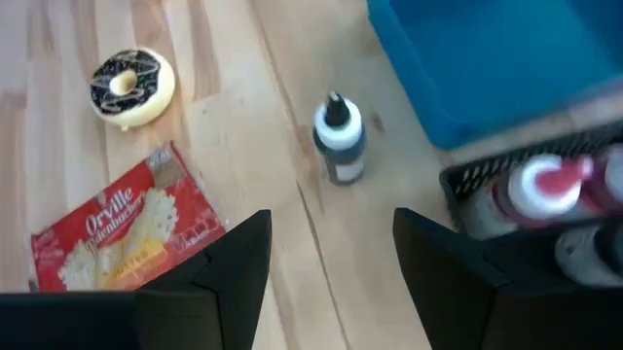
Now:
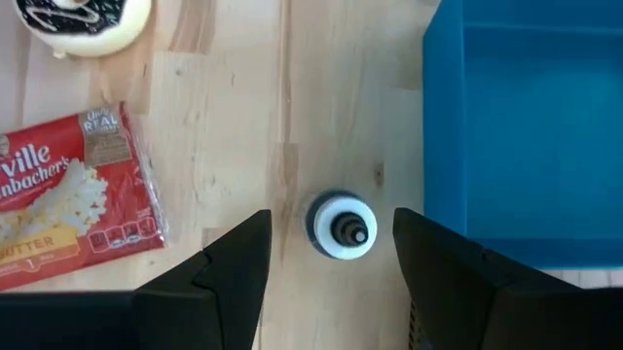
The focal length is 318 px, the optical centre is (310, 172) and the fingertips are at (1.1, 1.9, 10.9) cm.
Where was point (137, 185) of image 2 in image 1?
[196, 193]
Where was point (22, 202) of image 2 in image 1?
[121, 233]
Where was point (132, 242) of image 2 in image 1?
[203, 237]
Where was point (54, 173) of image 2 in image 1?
[137, 205]
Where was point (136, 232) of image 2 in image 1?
[204, 228]
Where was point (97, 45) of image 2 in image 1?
[146, 111]
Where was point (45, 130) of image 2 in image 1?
[126, 178]
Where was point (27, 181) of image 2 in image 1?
[121, 217]
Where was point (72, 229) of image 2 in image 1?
[158, 240]
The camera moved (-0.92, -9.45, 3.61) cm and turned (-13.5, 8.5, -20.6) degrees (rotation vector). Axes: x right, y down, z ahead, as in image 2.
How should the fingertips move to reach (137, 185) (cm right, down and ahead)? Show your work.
Same point in image 1: (196, 193)
Lens distortion: small
Corrected for the turn = (196, 193) rotated by (13.5, -8.5, 20.6) degrees = (150, 63)
Shift in y = 63 − 185 = -122 px
Pixels from centre = 63 − 172 = -109 px
Depth = (focal length × move down − pixels from centre × move ahead) / shift = (318 × (-9.45) − (-109) × 3.61) / (-122) = (-3005.1 − (-393.49)) / (-122) = -2611.61 / (-122) = 21.4 cm
Right of the camera = (x − centre x) × depth / focal length = (137 − 310) × 21.4 / 318 = -11.6 cm
Down from the camera = (y − centre y) × depth / focal length = (185 − 172) × 21.4 / 318 = 0.9 cm
From the fingertips = (right, down, depth) − fingertips = (-11.6, 0.9, 21.4) − (1.1, 1.9, 10.9) = (-12.7, -1.0, 10.5) cm
Between the fingers? no
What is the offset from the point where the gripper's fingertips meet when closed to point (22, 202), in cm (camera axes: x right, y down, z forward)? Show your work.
Same point in image 1: (121, 233)
Lens distortion: small
Corrected for the turn = (121, 233) rotated by (13.5, -8.5, 20.6) degrees = (52, 74)
Shift in y = 74 − 202 = -128 px
Pixels from centre = 74 − 172 = -98 px
Depth = (focal length × move down − pixels from centre × move ahead) / shift = (318 × (-9.45) − (-98) × 3.61) / (-128) = (-3005.1 − (-353.78)) / (-128) = -2651.32 / (-128) = 20.7 cm
Right of the camera ≈ -19.0 cm
Down from the camera ≈ 2.0 cm
From the fingertips = (right, down, depth) − fingertips = (-19.0, 2.0, 20.7) − (1.1, 1.9, 10.9) = (-20.1, 0.1, 9.8) cm
Between the fingers? no
